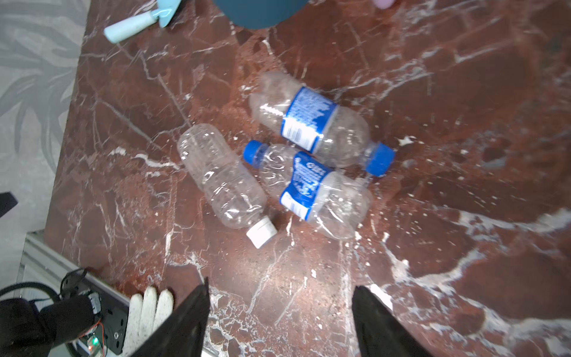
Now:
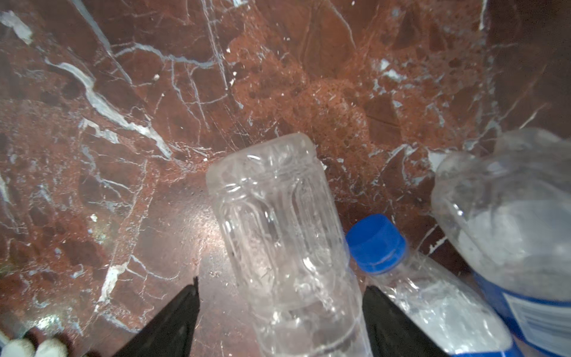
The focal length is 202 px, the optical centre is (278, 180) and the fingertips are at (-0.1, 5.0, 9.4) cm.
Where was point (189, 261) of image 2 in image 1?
[197, 212]
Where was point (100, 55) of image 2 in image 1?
[148, 144]
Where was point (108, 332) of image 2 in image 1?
[172, 271]
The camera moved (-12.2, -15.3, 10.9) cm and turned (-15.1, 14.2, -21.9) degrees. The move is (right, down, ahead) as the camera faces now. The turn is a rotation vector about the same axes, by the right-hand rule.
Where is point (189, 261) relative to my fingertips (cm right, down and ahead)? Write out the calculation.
Match in image 1: (197, 212)
Lens distortion: small
Corrected for the turn = (197, 212) rotated by (15.1, -14.2, 21.9) degrees = (134, 112)
Parallax in y = 112 - 261 = -149 px
Pixels from centre = 112 - 180 = -68 px
Depth = (focal length * move down - pixels from centre * move ahead) / parallax = (202 * (-15.3) - (-68) * 10.9) / (-149) = (-3090.6 - (-741.2)) / (-149) = -2349.4 / (-149) = 15.8 cm
Right of the camera ≈ -6.9 cm
Down from the camera ≈ 6.0 cm
From the fingertips = (right, down, depth) - fingertips = (-6.9, 6.0, 15.8) - (-0.1, 5.0, 9.4) = (-6.8, 1.0, 6.4) cm
Between the fingers? no
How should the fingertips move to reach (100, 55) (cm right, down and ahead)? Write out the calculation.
Match in image 1: (148, 144)
Lens distortion: small
Corrected for the turn = (148, 144) rotated by (15.1, -14.2, 21.9) degrees = (82, -10)
Parallax in y = -10 - 55 = -65 px
Pixels from centre = -10 - 180 = -190 px
Depth = (focal length * move down - pixels from centre * move ahead) / parallax = (202 * (-15.3) - (-190) * 10.9) / (-65) = (-3090.6 - (-2071)) / (-65) = -1019.6 / (-65) = 15.7 cm
Right of the camera ≈ -13.9 cm
Down from the camera ≈ -9.1 cm
From the fingertips = (right, down, depth) - fingertips = (-13.9, -9.1, 15.7) - (-0.1, 5.0, 9.4) = (-13.8, -14.1, 6.3) cm
Between the fingers? no
